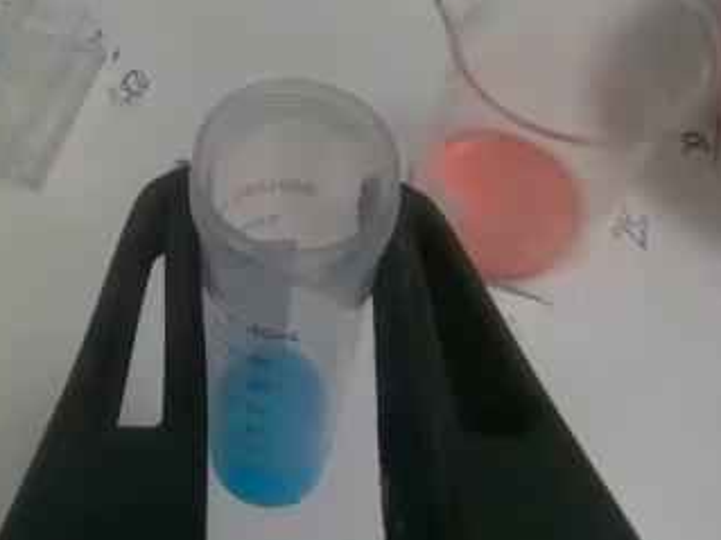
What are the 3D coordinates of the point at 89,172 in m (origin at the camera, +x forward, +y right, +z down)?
(0.318, -0.123, -0.044)

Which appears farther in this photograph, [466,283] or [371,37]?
[371,37]

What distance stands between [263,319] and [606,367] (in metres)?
0.222

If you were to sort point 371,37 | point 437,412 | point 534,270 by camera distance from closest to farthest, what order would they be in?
point 437,412 → point 534,270 → point 371,37

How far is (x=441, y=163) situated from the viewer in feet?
1.093

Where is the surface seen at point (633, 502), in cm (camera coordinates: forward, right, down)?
(28.4, 9.4, 8.1)

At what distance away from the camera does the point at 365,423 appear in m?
0.284

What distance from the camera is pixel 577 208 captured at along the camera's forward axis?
328mm

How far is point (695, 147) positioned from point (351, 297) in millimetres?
285

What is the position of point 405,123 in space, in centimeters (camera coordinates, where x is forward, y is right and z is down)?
(34.4, 1.9, -6.8)

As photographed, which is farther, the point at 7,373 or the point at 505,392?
the point at 7,373

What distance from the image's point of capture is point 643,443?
0.961ft

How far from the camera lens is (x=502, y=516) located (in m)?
0.074

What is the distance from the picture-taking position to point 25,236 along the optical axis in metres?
0.303

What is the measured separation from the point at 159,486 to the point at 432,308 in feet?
0.142

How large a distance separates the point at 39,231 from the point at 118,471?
26.2 centimetres

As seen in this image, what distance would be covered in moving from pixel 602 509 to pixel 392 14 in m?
0.330

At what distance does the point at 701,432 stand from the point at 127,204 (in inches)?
9.52

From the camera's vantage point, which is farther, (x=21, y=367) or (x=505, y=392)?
(x=21, y=367)

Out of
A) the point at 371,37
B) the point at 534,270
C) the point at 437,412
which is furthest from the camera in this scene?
the point at 371,37

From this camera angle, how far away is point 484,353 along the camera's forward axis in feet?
0.305

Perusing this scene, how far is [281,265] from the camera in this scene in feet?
0.334

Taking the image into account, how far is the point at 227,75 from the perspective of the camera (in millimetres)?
347
